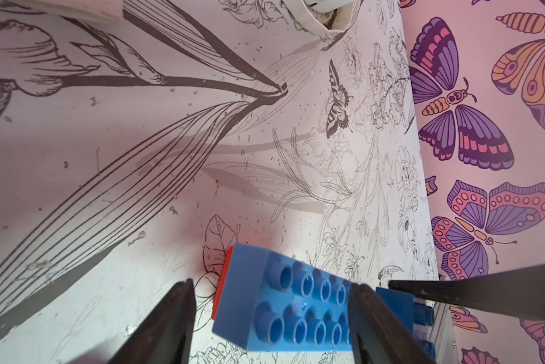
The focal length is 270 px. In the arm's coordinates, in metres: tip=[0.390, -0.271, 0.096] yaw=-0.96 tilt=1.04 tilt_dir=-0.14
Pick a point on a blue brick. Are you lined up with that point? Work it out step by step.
Blue brick: pixel (282, 308)
Where the gripper would land if lowered straight down: (263, 295)
Gap right in the image ≈ 0.011 m
Gap up in the image ≈ -0.007 m
Image right, in the arm's axes = (cos(yaw), sin(yaw)) = (cos(-0.96), sin(-0.96)) = (0.574, -0.819)
Image up, in the arm's axes = (-sin(yaw), cos(yaw)) = (0.819, 0.574)
Move = gap right * image right + gap up * image up = 0.011 * (0.574, -0.819) + (-0.007) * (0.819, 0.574) = (0.001, -0.013) m
Goal = tip + move = (0.390, -0.271) + (0.001, -0.013) = (0.391, -0.284) m
Distance to move = sqrt(0.001^2 + (-0.013)^2) = 0.013 m
Lined up (within 0.02 m)? 0.013 < 0.02, so yes
